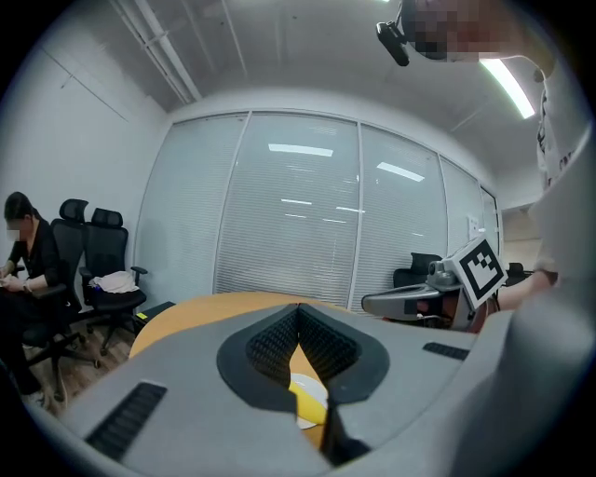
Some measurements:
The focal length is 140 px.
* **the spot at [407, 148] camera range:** 113.2 centimetres
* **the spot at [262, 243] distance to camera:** 104.1 centimetres
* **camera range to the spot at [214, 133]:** 113.1 centimetres
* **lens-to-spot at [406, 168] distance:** 111.0 centimetres
